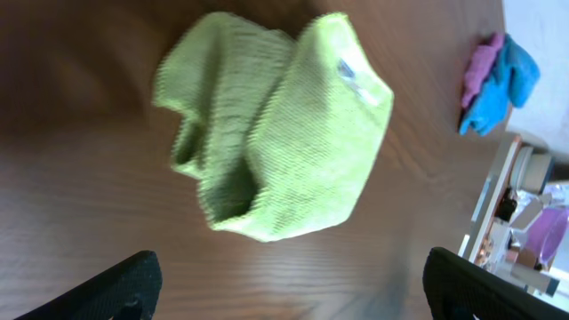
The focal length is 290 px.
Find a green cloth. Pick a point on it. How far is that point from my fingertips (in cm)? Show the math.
Where the fingertips would meet: at (283, 263), depth ≈ 9.5 cm
Green cloth: at (281, 100), depth ≈ 14.4 cm
Ahead = object depth − fingertip depth = 14.4 − 9.5 = 4.9 cm
Right of the fingertips ≈ -0.2 cm
Down from the fingertips ≈ -6.4 cm
Distance = √(ahead² + right² + down²) = √(4.9² + (-0.2)² + (-6.4)²) = 8.1 cm
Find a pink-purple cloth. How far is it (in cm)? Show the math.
Pixel: (484, 53)
Edge pixels: (461, 102), (496, 32)
Size in pixels = √((496 − 461)² + (102 − 32)²) = 78 px
True size ≈ 12.6 cm
Depth = focal length × true size / size in pixels = 290 × 12.6 / 78 = 46.8 cm
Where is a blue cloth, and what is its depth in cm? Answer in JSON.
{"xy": [512, 79], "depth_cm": 46.3}
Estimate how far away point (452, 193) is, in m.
0.627
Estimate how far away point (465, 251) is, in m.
1.089
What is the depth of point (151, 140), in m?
0.144
